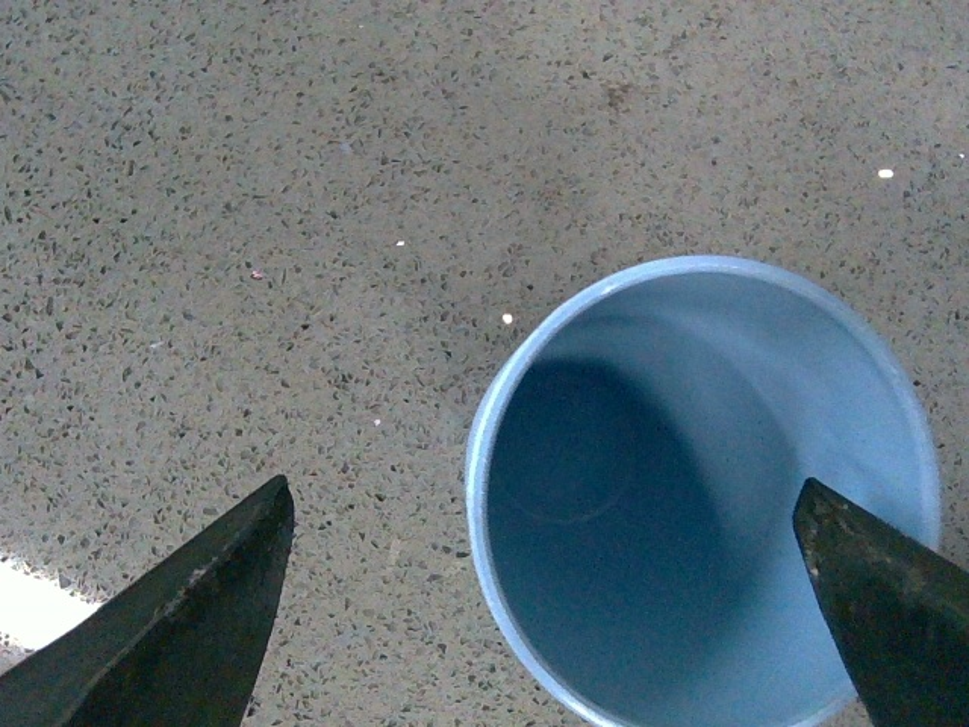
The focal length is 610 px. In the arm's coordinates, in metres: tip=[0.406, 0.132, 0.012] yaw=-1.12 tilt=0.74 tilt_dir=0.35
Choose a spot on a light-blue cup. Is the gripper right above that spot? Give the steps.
Light-blue cup: at (651, 435)
Spot straight below the gripper: (482, 499)
Gap right in the image ≈ 0.053 m
Gap up in the image ≈ 0.021 m
Image right, in the arm's axes = (cos(yaw), sin(yaw)) = (cos(-1.12), sin(-1.12)) = (0.436, -0.900)
Image up, in the arm's axes = (-sin(yaw), cos(yaw)) = (0.900, 0.436)
Move = gap right × image right + gap up × image up = 0.053 × (0.436, -0.900) + 0.021 × (0.900, 0.436) = (0.042, -0.039) m
Goal = tip + move = (0.406, 0.132) + (0.042, -0.039) = (0.448, 0.093) m
Distance to move = √(0.042² + (-0.039)²) = 0.057 m
Lined up (within 0.02 m)? 0.057 ≥ 0.02, so no
